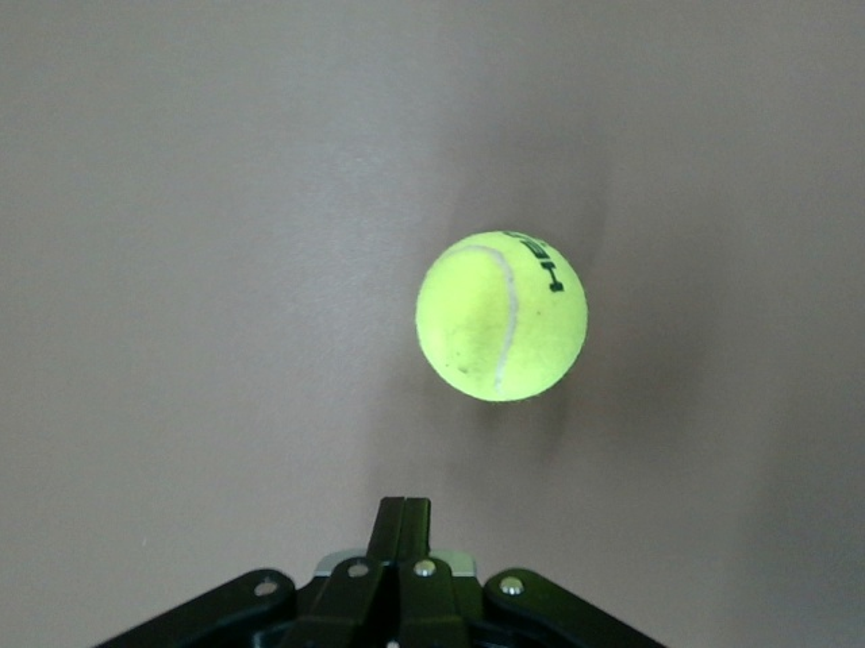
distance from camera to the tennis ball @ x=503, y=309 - 7.1 in
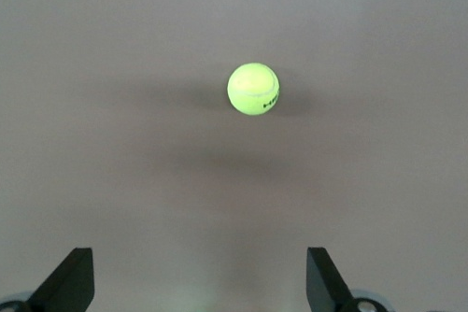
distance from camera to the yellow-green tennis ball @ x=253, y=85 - 17.1 in
